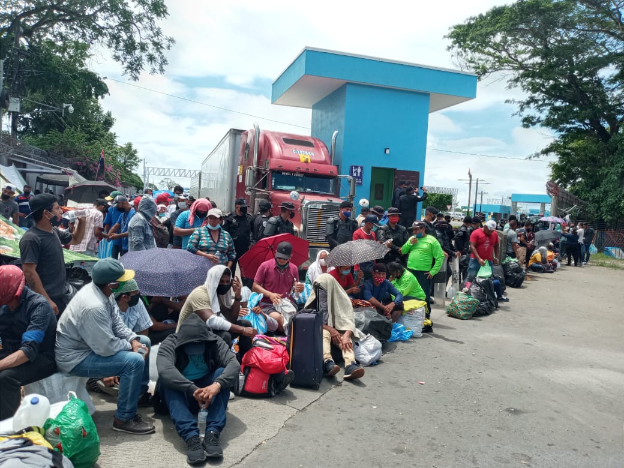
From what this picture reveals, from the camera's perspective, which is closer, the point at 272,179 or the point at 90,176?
the point at 272,179

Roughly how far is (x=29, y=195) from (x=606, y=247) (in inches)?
1189

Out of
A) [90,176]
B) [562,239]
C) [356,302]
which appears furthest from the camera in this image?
[90,176]

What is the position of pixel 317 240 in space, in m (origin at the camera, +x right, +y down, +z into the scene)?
(0.14, 0.17, 11.76)

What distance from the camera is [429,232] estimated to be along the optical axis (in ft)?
30.9

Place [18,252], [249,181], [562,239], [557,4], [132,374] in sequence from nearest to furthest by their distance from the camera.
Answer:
[132,374]
[18,252]
[249,181]
[562,239]
[557,4]

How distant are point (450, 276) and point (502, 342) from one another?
146 inches

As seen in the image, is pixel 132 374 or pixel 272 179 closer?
pixel 132 374

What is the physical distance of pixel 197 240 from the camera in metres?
6.96

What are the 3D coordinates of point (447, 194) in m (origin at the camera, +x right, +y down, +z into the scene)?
(14.62, -4.23, 52.25)

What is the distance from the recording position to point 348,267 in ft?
22.8

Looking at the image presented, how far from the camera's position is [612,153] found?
29438 mm

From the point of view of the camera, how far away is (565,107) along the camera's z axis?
98.6 ft

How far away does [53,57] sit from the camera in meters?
24.9

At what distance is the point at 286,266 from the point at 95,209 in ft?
13.9

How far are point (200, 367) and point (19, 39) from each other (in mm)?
24730

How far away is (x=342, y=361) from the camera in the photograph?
6383 millimetres

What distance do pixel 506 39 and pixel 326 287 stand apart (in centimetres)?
2955

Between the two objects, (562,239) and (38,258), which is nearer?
(38,258)

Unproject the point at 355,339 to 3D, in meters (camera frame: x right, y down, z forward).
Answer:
(0.56, 1.38, 6.30)

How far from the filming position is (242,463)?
3.73 m

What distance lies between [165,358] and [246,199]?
927cm

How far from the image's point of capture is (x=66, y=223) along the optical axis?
10242 mm
